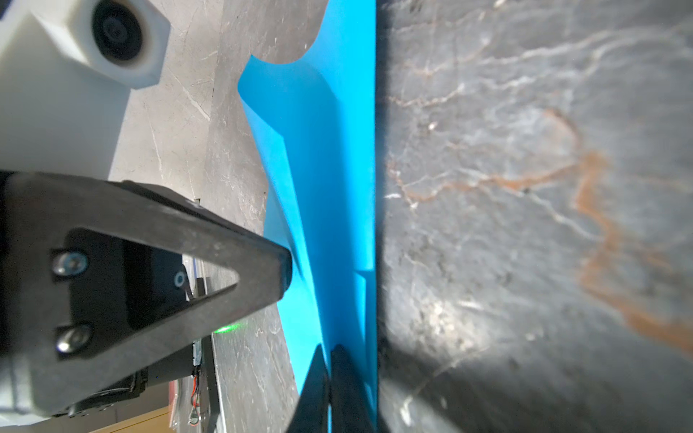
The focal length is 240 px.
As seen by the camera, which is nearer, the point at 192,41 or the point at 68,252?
the point at 68,252

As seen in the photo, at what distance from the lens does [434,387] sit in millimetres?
65

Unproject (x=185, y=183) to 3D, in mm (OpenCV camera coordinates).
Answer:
(-319, -70, 532)

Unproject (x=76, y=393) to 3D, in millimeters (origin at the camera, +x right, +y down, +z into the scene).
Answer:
(-76, 49, 72)

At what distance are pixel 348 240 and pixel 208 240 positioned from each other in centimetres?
4.7

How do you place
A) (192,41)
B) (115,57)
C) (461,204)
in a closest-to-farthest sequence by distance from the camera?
(461,204) → (115,57) → (192,41)

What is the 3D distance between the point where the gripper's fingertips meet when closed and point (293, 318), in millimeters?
30

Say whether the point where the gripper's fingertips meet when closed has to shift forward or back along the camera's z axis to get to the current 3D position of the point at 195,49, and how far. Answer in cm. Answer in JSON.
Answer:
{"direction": "forward", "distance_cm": 32.9}

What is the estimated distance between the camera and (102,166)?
0.110 metres

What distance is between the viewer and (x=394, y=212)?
0.256ft

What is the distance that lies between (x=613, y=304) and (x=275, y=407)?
0.539ft

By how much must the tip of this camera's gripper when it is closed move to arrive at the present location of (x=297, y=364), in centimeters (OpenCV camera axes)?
(-1.5, 1.7, 2.5)

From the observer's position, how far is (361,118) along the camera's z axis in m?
0.086

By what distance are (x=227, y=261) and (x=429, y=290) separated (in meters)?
0.062

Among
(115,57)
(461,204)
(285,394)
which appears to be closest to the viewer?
(461,204)

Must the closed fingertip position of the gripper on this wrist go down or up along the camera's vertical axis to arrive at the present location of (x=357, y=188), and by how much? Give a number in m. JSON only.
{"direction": "up", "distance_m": 0.060}

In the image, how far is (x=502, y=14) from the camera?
5.5 centimetres

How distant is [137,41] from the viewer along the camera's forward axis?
9.7 centimetres

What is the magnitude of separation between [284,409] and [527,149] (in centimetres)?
15.9

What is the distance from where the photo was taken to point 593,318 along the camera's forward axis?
4.1cm

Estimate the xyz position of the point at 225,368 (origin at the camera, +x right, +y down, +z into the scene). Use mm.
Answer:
(-111, 148, 253)

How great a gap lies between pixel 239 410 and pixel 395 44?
0.262m

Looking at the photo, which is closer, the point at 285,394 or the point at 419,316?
the point at 419,316

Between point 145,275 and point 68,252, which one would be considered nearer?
point 68,252

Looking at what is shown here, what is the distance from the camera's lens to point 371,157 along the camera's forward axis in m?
0.083

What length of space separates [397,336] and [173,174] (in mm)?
573

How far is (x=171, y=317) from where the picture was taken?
79 mm
